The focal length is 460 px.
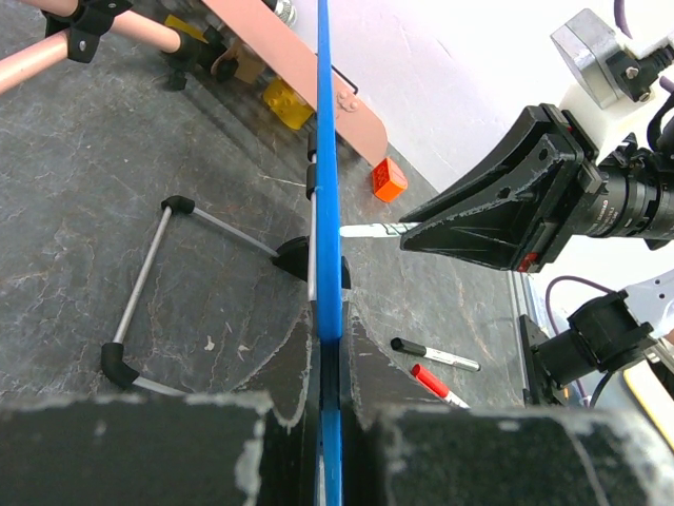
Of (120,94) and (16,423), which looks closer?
(16,423)

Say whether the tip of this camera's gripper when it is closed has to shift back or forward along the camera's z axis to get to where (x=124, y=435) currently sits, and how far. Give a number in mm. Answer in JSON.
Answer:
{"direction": "back", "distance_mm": 117}

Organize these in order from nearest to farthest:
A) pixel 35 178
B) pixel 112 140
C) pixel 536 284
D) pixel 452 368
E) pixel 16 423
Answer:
pixel 16 423 < pixel 35 178 < pixel 112 140 < pixel 452 368 < pixel 536 284

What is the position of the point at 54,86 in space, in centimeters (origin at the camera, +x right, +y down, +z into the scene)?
(-20.7, -12.1, 33.2)

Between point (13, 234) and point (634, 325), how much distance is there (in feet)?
2.04

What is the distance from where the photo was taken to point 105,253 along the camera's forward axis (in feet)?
0.91

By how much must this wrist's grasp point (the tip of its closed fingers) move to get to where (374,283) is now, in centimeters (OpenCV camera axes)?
(4.0, 1.3, 32.9)

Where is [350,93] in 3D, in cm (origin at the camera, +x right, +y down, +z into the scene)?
(1.2, -14.7, 42.2)

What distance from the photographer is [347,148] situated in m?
0.65

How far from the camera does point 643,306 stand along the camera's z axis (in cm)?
54.3

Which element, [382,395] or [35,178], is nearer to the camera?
[382,395]

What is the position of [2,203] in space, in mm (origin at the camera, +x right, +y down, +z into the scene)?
(-186, -27, 253)

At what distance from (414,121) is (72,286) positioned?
69.0 centimetres

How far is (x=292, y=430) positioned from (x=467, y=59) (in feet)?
2.69

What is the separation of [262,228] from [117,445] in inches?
14.85

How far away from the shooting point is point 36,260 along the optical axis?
9.70 inches

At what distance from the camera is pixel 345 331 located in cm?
11.4

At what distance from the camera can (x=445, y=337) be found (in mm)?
515

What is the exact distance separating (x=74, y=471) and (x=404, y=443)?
22 millimetres

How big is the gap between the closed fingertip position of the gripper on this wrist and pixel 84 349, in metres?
0.16

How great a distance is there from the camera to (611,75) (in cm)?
23.4

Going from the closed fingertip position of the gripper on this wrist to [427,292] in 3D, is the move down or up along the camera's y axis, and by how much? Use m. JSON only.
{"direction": "down", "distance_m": 0.029}

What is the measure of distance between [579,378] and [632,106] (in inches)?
20.11

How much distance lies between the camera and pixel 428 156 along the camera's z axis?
85.0cm

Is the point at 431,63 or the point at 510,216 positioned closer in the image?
the point at 510,216

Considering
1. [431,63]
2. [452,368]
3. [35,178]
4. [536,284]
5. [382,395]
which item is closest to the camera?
[382,395]

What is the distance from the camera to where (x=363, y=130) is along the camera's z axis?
43.3cm
